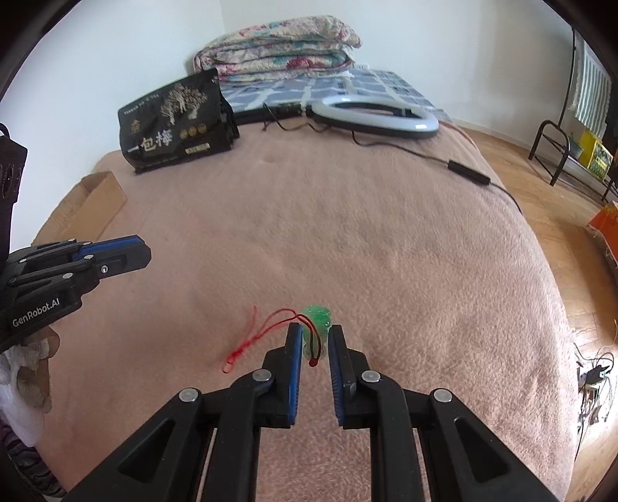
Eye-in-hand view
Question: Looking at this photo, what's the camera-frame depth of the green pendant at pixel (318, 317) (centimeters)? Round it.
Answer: 12 cm

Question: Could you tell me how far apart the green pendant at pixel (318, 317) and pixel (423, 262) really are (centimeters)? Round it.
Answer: 12 cm

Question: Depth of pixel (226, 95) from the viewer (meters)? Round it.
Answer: 0.70 m

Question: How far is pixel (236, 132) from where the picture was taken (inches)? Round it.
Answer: 15 in

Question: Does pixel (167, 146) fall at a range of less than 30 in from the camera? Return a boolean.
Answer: True

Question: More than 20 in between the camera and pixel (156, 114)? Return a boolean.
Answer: False

